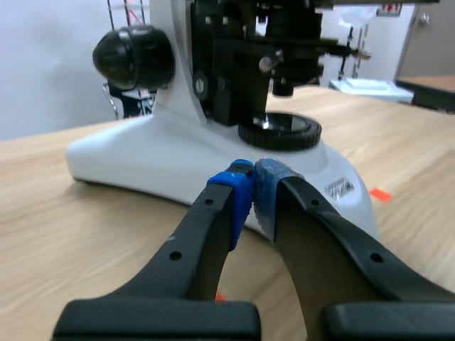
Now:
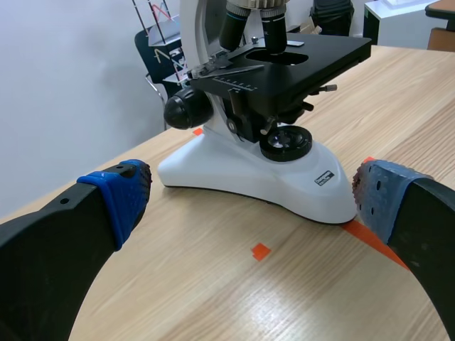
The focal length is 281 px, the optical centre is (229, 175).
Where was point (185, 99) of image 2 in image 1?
[134, 35]
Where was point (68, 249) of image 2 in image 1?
on the gripper
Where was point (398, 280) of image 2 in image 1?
out of view
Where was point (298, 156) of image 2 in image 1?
[298, 148]
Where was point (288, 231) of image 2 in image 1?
[265, 275]
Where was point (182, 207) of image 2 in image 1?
[90, 213]
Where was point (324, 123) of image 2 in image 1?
hidden
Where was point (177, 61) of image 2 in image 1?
hidden
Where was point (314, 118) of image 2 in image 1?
hidden
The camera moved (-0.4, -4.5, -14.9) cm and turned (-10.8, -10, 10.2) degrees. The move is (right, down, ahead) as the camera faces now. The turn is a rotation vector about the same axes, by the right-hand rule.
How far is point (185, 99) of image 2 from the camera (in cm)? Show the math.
Same point in image 1: (134, 35)
Lens distortion: small
Without the rotation = (134, 35) rotated by (10.8, 10, -10.2) degrees = (149, -12)
Shift in y = -12 − 99 = -111 px
Pixels from centre = -12 − 175 = -187 px
Depth = (focal length × move down − pixels from centre × move ahead) / shift = (281 × (-4.5) − (-187) × (-14.9)) / (-111) = (-1264.5 − 2786.3) / (-111) = -4050.8 / (-111) = 36.5 cm
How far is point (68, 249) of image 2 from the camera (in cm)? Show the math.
Same point in image 1: it moves with the camera, so can't triangulate
Depth ≈ 7.6 cm
